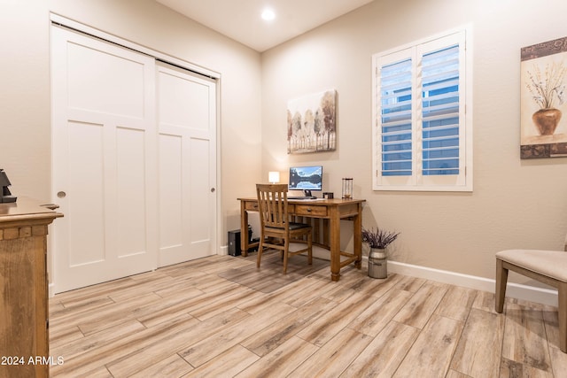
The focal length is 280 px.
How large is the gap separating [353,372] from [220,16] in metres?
3.71

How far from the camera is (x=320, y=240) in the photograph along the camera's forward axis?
358 cm

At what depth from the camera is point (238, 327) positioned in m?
1.92

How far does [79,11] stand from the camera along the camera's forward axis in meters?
2.54

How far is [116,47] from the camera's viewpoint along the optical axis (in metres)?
2.82

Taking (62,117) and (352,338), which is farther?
(62,117)

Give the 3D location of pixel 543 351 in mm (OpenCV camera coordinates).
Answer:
(1483, 930, 1605)

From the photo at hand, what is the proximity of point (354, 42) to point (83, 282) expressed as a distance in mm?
3779

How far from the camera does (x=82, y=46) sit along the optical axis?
260 centimetres

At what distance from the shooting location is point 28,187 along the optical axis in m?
2.30

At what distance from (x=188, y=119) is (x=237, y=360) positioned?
9.14 ft

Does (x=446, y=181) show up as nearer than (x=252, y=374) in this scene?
No

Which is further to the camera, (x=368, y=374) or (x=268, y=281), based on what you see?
(x=268, y=281)

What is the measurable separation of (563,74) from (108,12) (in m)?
3.93

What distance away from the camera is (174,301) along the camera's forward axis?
233cm

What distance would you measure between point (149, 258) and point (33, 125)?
162cm

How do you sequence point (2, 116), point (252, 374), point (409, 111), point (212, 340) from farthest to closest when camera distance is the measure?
point (409, 111) > point (2, 116) > point (212, 340) > point (252, 374)

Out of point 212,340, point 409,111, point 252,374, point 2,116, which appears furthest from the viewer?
point 409,111

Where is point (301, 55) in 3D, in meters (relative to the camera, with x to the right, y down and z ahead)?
(0.24, -1.79, 3.76)

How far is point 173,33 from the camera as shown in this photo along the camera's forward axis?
3234 mm

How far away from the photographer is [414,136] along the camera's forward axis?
2820mm

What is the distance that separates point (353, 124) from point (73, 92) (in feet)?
9.26

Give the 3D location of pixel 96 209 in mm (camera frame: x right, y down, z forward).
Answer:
(-1808, 197, 2715)
